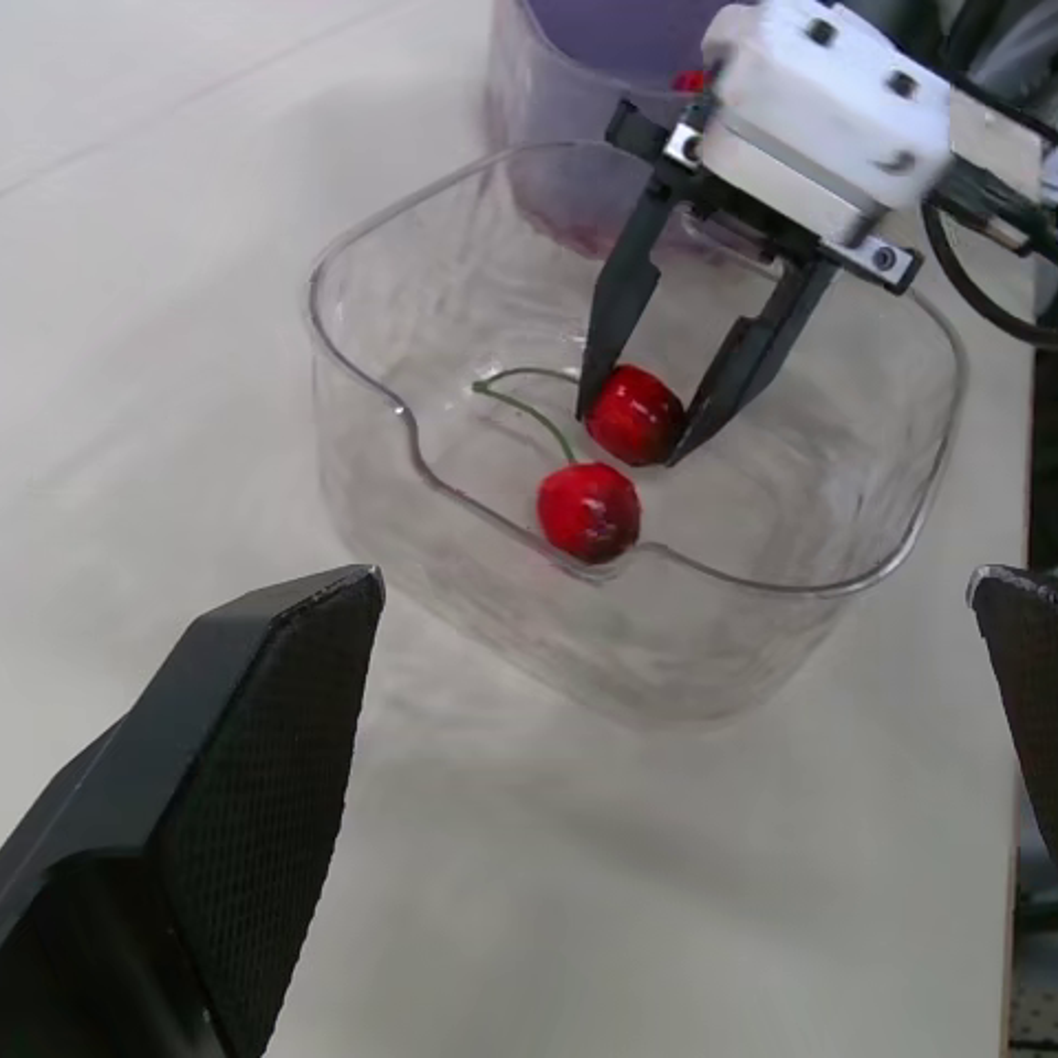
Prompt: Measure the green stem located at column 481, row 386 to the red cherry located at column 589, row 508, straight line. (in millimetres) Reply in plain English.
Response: About 80 mm apart.

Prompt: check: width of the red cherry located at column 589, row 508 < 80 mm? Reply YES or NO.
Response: YES

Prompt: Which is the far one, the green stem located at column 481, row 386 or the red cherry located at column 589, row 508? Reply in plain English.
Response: The green stem, it's more distant.

